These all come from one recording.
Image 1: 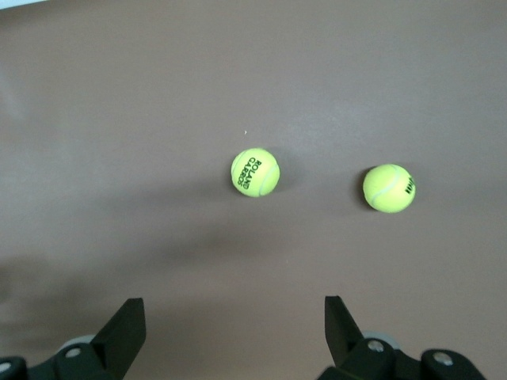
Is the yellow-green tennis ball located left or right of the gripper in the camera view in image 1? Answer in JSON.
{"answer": "right"}
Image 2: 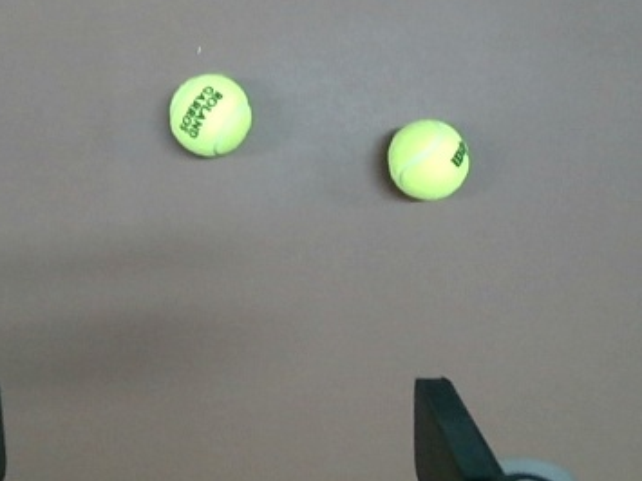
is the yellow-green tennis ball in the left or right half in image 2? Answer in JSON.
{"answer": "left"}
